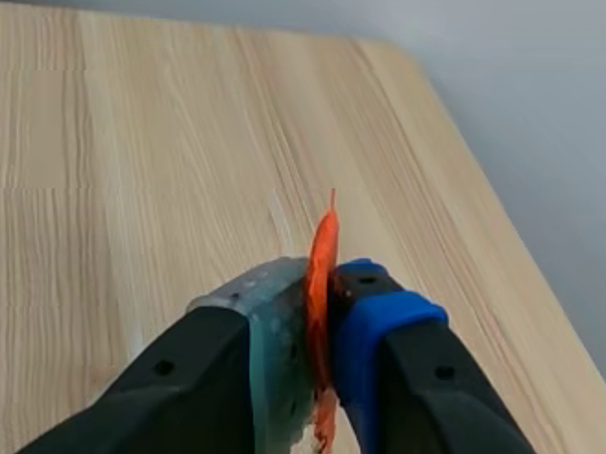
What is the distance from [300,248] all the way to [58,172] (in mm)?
210

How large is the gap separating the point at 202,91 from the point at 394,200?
22.4 centimetres

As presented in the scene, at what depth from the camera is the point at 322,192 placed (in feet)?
2.274

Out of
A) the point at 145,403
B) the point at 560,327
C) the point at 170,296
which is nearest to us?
the point at 145,403

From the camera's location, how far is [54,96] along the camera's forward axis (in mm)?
696

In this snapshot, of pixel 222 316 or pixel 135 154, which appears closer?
pixel 222 316

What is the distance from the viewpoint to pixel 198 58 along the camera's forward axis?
792 mm

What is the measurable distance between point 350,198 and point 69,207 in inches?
9.77

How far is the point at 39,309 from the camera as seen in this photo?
1.762 ft

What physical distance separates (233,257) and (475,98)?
0.453m

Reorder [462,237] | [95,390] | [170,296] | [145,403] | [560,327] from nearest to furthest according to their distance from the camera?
[145,403] → [95,390] → [170,296] → [560,327] → [462,237]

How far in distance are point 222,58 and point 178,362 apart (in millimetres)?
743

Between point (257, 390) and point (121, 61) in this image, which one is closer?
point (257, 390)

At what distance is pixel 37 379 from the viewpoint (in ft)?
1.633

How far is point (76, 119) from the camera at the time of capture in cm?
68.4

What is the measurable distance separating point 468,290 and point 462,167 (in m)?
0.180

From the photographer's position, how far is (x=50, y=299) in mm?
544

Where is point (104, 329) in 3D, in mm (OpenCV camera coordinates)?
(-141, 74, 537)

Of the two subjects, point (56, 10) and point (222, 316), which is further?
point (56, 10)

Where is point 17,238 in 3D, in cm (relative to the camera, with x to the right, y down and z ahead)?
(-21.3, 1.0, 57.5)

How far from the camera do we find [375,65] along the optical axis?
2.854ft

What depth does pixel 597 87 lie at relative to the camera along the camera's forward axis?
845 mm

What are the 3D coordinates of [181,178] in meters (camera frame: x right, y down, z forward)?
(-0.105, -0.042, 0.663)
